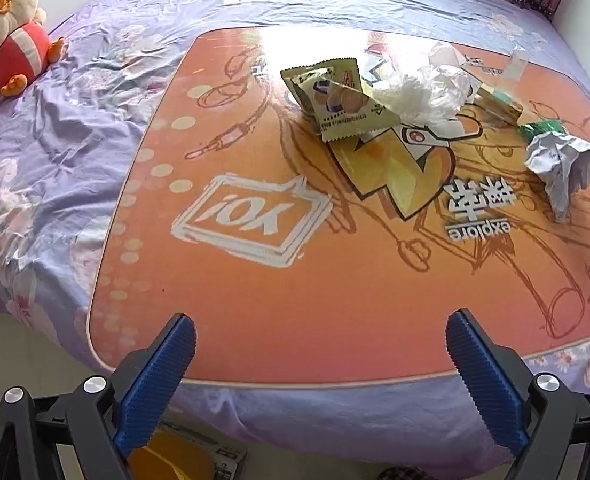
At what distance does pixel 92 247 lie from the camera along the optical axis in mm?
451

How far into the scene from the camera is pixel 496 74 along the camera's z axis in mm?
305

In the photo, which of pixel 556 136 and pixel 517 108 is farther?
pixel 517 108

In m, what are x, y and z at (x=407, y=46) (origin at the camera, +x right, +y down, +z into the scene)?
(0.128, -0.227, 0.321)

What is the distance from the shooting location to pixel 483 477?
0.611 metres

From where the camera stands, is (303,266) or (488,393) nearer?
(488,393)

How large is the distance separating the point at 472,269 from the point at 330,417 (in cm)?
26.8

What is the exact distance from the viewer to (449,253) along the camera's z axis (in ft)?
0.622

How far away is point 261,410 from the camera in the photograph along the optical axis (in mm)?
373

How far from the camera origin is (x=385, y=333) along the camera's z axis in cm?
16.7

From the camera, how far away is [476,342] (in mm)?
84

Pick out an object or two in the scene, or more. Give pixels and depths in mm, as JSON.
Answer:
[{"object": "tabletop", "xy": [270, 37], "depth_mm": 324}]

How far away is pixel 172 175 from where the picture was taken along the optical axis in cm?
22.1

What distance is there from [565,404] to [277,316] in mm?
142

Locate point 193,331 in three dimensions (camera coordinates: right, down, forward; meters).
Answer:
(-0.038, 0.034, 0.116)

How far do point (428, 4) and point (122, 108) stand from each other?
112.6cm

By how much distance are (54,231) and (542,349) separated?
0.663 meters

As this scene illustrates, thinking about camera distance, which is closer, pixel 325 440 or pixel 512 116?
pixel 512 116
